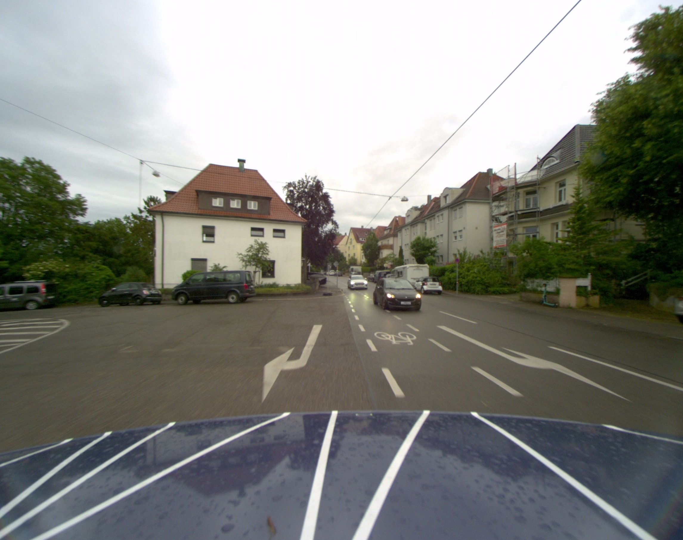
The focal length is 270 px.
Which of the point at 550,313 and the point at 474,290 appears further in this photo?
the point at 474,290

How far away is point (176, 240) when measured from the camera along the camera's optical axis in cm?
2240

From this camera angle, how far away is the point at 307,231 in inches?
1189

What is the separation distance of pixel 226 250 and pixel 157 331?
52.1 ft

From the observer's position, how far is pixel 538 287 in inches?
637

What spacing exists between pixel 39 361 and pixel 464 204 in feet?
119

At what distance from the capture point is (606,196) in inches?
648

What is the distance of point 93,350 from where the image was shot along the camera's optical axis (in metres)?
6.29

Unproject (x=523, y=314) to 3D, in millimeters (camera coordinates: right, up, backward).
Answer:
(8489, -2106, -12898)

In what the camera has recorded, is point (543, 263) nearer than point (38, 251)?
Yes

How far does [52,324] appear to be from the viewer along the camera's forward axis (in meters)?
10.4

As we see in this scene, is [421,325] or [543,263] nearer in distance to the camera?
[421,325]

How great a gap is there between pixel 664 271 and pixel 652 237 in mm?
2162

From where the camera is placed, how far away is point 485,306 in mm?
15780

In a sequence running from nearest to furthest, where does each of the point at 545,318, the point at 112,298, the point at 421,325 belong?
the point at 421,325
the point at 545,318
the point at 112,298

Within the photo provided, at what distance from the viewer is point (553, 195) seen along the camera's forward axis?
73.9ft

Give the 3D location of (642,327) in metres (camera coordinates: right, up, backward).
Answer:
(10.98, -2.10, -10.15)

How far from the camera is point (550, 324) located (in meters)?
10.4

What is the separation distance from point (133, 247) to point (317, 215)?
18.9 m

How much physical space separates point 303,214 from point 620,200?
25.2 meters

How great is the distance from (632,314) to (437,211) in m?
27.4

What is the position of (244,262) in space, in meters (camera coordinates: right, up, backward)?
(-7.94, 0.62, -21.96)

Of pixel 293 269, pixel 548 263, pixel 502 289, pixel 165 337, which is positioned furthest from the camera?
pixel 293 269
